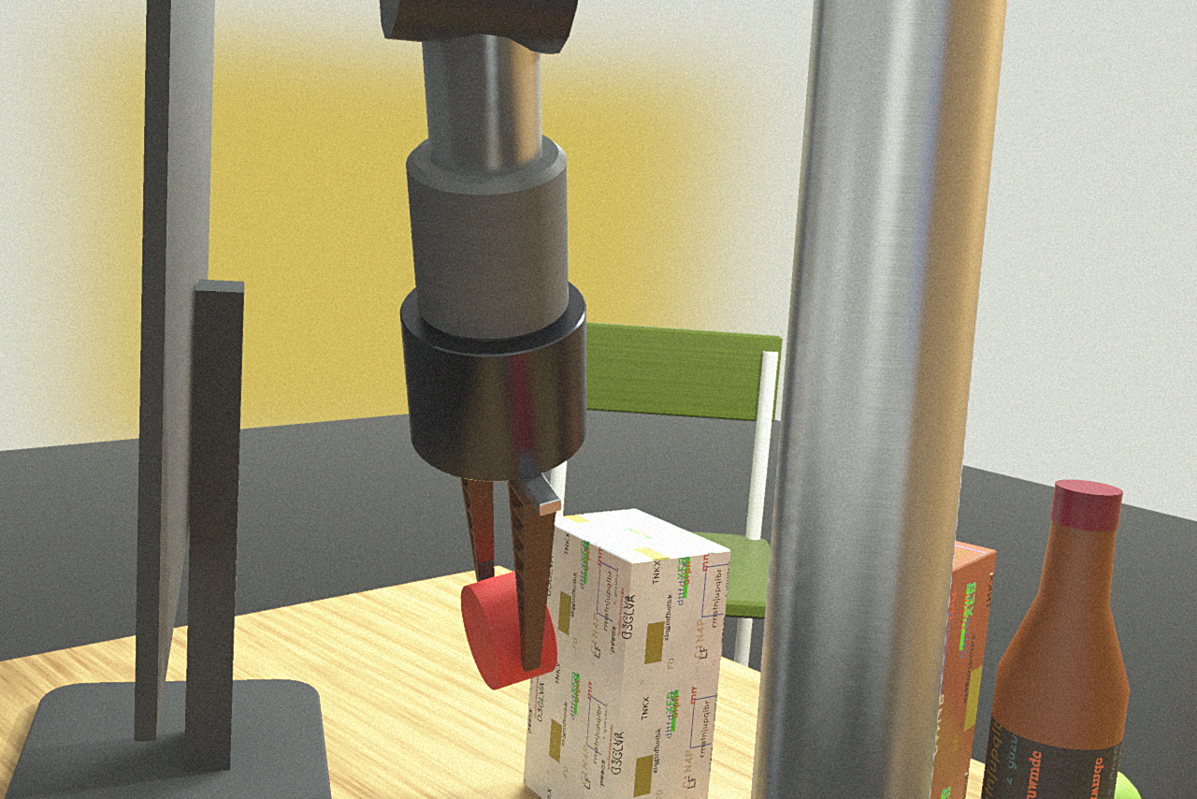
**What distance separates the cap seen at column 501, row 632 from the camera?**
roughly 0.635m

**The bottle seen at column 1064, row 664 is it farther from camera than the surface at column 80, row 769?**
no

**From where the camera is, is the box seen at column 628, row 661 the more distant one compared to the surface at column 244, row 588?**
no

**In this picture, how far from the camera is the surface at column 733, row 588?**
roughly 2.368m

